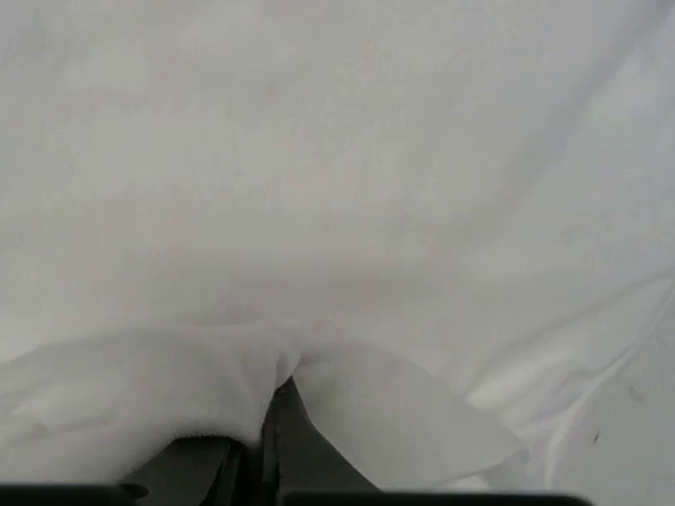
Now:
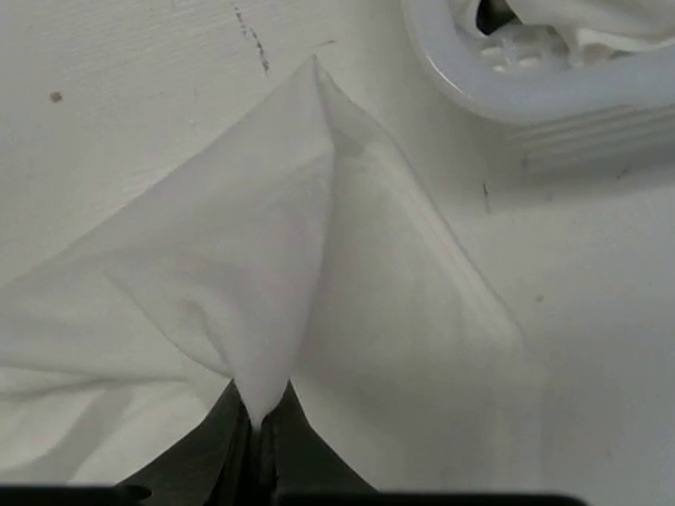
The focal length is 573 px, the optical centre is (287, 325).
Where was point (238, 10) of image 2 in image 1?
out of view
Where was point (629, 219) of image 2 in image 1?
out of view
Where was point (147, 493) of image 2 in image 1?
on the gripper
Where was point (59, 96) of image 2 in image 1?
out of view
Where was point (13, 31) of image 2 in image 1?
out of view
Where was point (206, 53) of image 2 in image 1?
out of view
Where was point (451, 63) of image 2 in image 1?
out of view
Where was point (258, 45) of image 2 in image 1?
out of view
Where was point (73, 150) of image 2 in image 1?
out of view
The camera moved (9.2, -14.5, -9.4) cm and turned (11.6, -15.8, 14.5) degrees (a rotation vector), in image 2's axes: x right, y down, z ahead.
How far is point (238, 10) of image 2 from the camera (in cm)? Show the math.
Same point in image 1: out of view, so can't triangulate
Estimated depth ≈ 28.4 cm
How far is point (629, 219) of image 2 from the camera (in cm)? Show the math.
Same point in image 1: out of view, so can't triangulate
Estimated depth ≈ 27.0 cm
